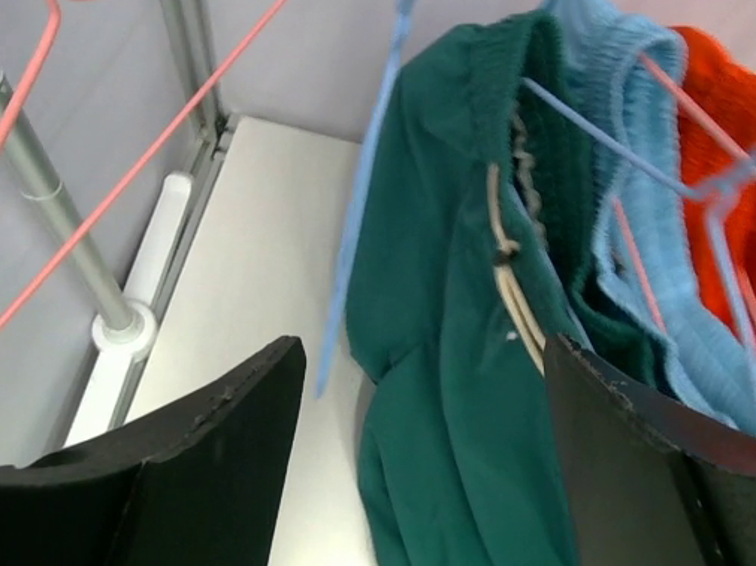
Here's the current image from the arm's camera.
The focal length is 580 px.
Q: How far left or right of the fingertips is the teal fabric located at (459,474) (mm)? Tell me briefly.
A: 30 mm to the right, approximately.
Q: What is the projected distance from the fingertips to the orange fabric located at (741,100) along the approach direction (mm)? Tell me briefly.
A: Approx. 202 mm.
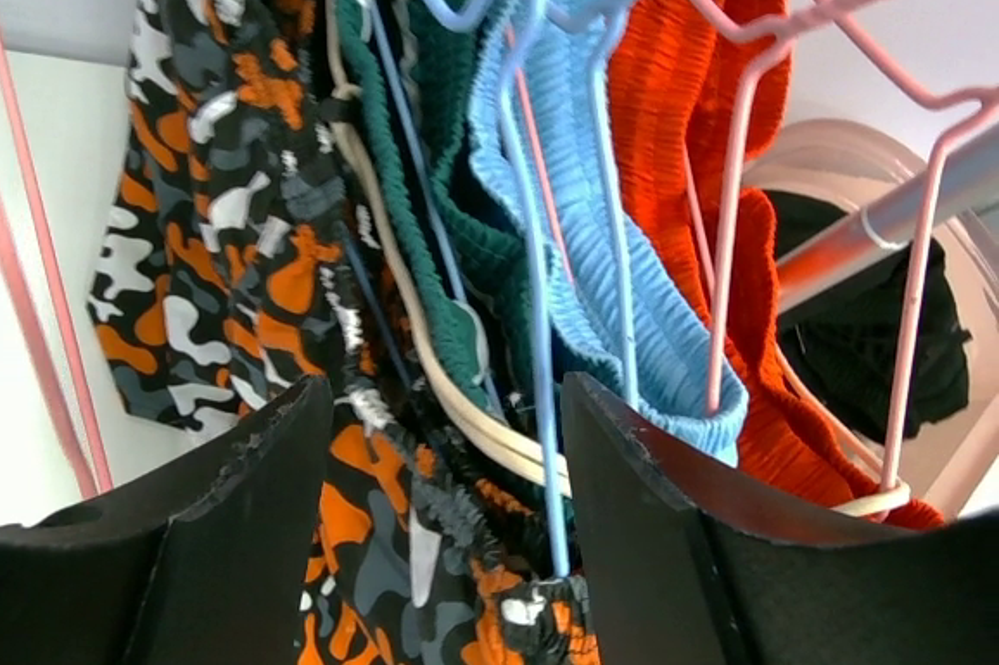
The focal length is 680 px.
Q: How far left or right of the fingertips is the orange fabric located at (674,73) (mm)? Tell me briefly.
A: 102 mm to the right, approximately.
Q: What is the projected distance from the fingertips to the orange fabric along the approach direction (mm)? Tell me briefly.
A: Approx. 184 mm.
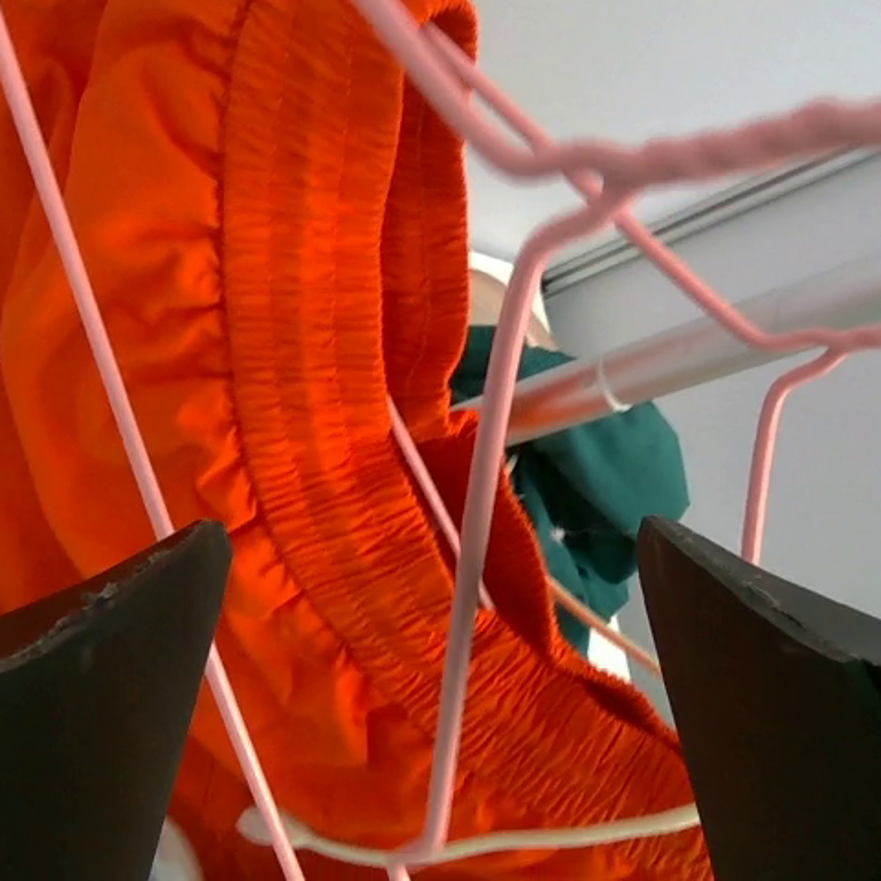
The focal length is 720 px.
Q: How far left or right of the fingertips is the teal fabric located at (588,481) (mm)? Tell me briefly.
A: 119 mm to the right, approximately.
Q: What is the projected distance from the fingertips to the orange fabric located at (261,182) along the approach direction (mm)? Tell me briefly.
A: Approx. 85 mm.
